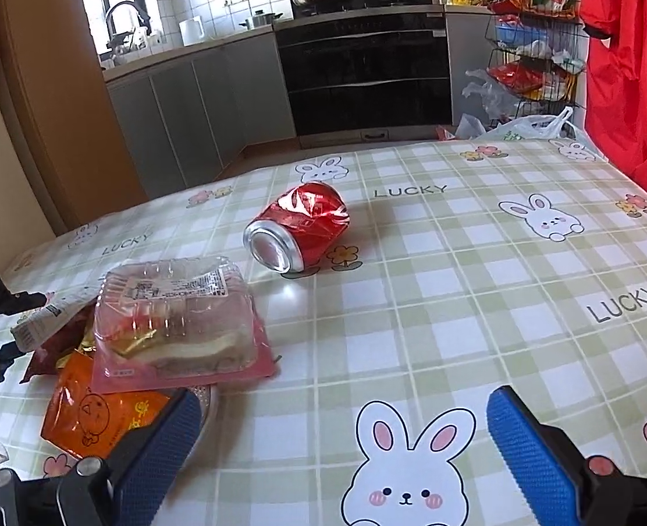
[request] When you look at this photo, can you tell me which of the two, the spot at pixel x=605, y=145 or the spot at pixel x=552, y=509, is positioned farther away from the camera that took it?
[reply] the spot at pixel x=605, y=145
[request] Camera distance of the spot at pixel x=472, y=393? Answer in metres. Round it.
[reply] 0.21m
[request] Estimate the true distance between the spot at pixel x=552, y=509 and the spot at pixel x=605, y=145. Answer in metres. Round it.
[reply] 0.98m
